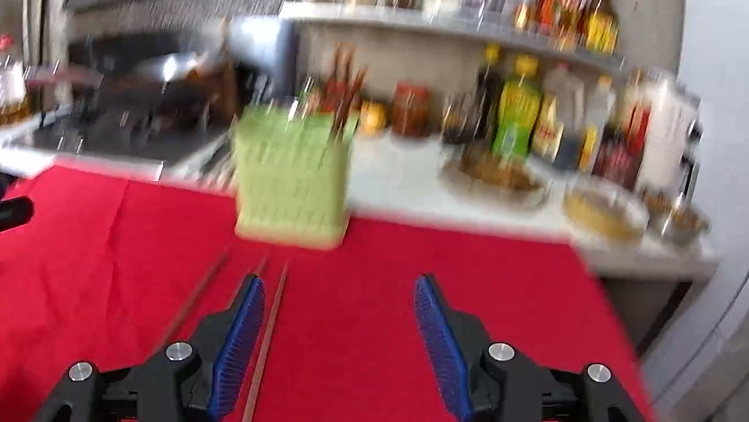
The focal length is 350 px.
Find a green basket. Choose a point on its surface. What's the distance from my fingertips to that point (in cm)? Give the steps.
Where the fingertips would meet: at (341, 291), depth ~ 12.9 cm
Green basket: at (291, 172), depth ~ 39.5 cm
Ahead = object depth - fingertip depth = 39.5 - 12.9 = 26.6 cm
Right of the fingertips ~ -5.4 cm
Down from the fingertips ~ -6.2 cm
Straight-line distance = sqrt(ahead**2 + right**2 + down**2) = sqrt(26.6**2 + (-5.4)**2 + (-6.2)**2) = 27.8 cm
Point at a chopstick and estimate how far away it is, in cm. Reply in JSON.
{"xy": [272, 321], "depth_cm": 31.1}
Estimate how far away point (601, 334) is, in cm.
28.7
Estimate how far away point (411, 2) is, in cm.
65.8
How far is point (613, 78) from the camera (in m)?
0.621
